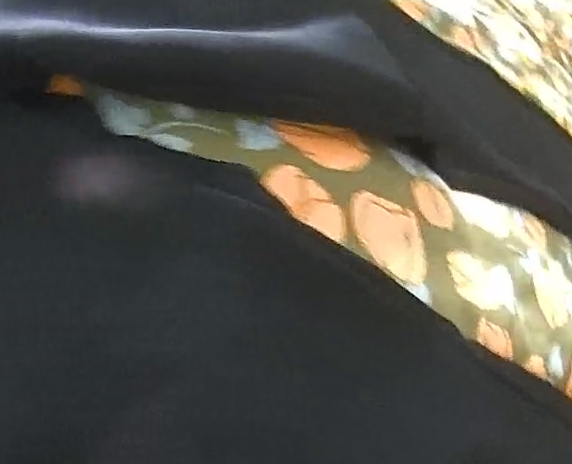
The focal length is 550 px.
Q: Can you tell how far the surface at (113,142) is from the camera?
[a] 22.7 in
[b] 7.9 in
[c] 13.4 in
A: b
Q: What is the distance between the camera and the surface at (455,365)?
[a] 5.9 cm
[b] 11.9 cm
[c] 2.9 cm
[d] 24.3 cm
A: d
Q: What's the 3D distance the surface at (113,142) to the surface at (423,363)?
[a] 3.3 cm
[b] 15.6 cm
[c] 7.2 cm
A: b
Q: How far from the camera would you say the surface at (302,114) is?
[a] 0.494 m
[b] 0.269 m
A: b
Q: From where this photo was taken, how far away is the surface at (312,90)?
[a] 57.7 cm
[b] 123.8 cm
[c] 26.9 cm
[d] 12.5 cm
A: c
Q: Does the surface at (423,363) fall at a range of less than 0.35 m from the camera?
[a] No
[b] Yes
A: b
